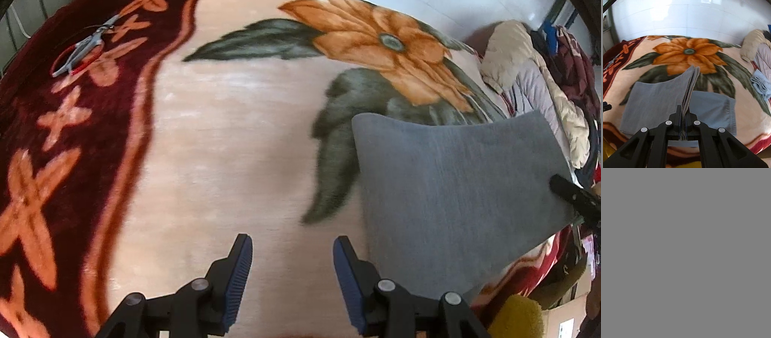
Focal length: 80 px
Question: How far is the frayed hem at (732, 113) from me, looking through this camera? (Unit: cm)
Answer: 21

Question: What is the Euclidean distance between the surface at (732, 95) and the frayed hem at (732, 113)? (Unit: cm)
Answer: 8

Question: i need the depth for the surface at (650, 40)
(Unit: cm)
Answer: 56

